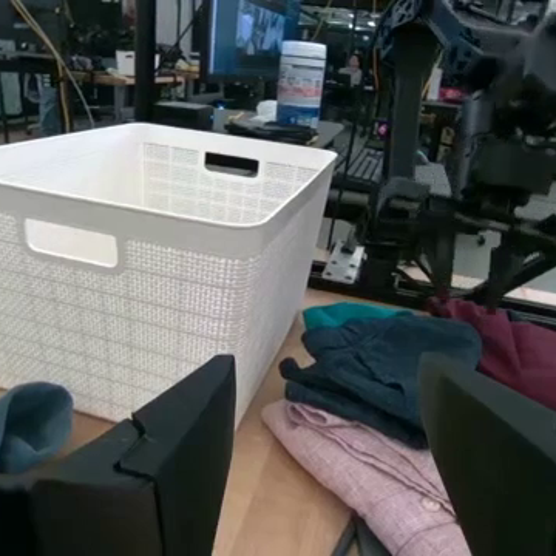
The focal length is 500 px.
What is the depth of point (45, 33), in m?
4.27
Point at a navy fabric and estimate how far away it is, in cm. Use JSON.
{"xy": [357, 383], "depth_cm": 43.2}
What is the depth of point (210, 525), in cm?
8.5
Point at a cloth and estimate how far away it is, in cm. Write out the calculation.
Position in the image: (377, 473)
Opposite edges: (344, 503), (400, 445)
Size in the image = √((400 − 344)² + (503 − 445)²) = 81 px
Real size ≈ 6.5 cm
Depth = focal length × real size ÷ size in the image = 500 × 6.5 ÷ 81 = 40.1 cm
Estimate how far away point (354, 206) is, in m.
1.07
